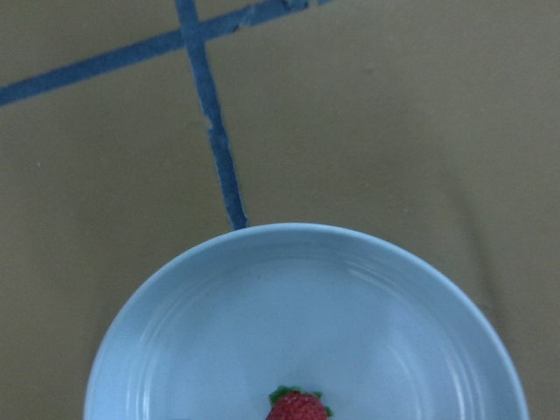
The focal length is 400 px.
Operator: Is point (453, 17) more than 10 centimeters from where the picture was taken?
Robot: yes
Operator: Guess how far the plate at (176, 332) is from the lens.
Robot: I'd say 19.9 centimeters.
Operator: Compare the depth of point (358, 245) and point (27, 124). Which is farther?
Robot: Point (27, 124) is further away.
Operator: For this image, determine the depth of the strawberry at (297, 408).
Robot: 19.4 centimeters from the camera.
Operator: Distance of point (132, 17) from the lens?
Robot: I'd estimate 20.4 centimeters.
Operator: depth from camera for point (333, 366)
Robot: It's about 19.5 centimeters away.
Operator: i need the depth for point (439, 215)
Robot: 19.0 centimeters, roughly.
